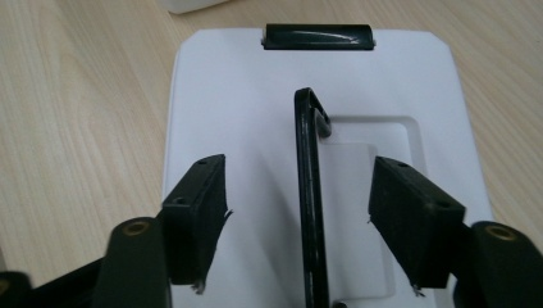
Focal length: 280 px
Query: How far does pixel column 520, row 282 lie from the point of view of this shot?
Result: 5.1 cm
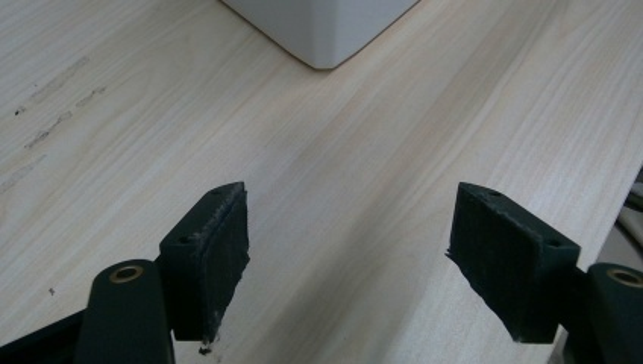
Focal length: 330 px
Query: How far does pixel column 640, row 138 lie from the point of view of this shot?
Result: 17.8 cm
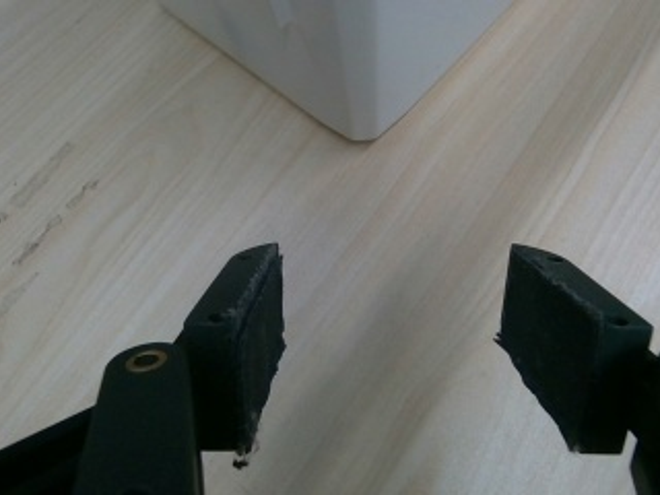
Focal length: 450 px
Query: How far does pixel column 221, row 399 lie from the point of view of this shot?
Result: 7.4 cm
